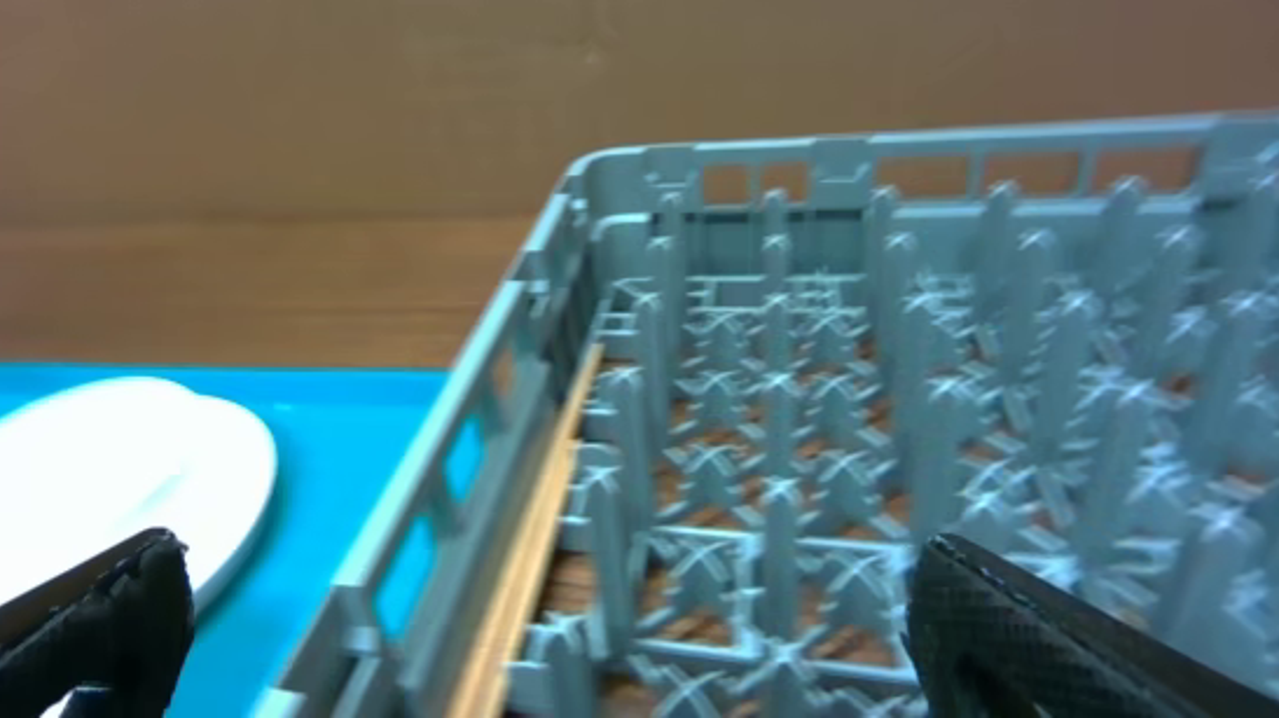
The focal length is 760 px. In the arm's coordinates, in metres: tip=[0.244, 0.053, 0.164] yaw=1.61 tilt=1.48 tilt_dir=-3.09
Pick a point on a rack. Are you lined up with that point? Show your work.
Rack: pixel (861, 415)
Where the gripper would land, going straight down: below the image
Offset right in the image ≈ 0.125 m
Offset up in the image ≈ 0.219 m
Image right, in the arm's axes = (cos(yaw), sin(yaw)) = (cos(1.61), sin(1.61)) = (-0.039, 0.999)
Image up, in the arm's axes = (-sin(yaw), cos(yaw)) = (-0.999, -0.039)
Move = offset right * image right + offset up * image up = 0.125 * (-0.039, 0.999) + 0.219 * (-0.999, -0.039) = (-0.224, 0.116) m
New position = tip + move = (0.244, 0.053) + (-0.224, 0.116) = (0.020, 0.169) m
Distance to move = sqrt((-0.224)^2 + 0.116^2) = 0.252 m
Lined up (within 0.02 m)? 0.252 >= 0.02, so no
